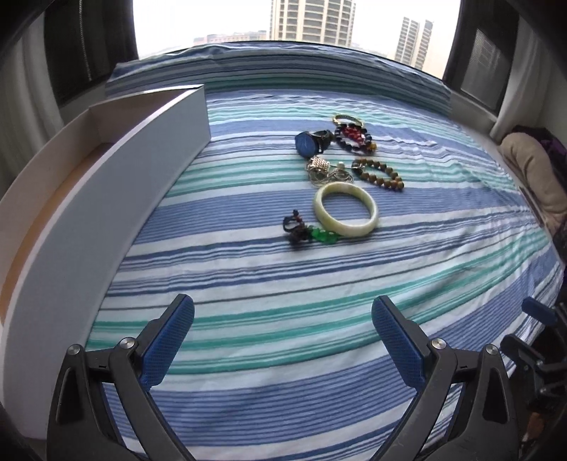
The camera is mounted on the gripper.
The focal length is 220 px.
**Question:** Next: depth of pixel 334,185 minus depth of the green charm near 323,236. In millimetres, please. Roughly is fine. Leave out the unit.
**Answer:** 36

**Question:** Measured from the camera, is pixel 182,204 farther than the striped bedspread near 284,355? Yes or no?
**Answer:** Yes.

**Question:** Compute the depth of the white box near 107,220 in camera coordinates. In millimetres, please. Roughly is fine. Leave out the unit.
**Answer:** 160

**Question:** Not the pixel distance, the real one: how far is pixel 334,185 from the green charm near 323,236, in millimetres? Roughly is fine. Leave out the unit.
**Answer:** 76

**Question:** Roughly how far is pixel 134,117 from the striped bedspread near 284,355 in the actual scene, in millimetres? Roughly is fine. Leave out the unit.
**Answer:** 423

**Question:** Which is the far one, pixel 206,139 or pixel 122,310?
**Answer:** pixel 206,139

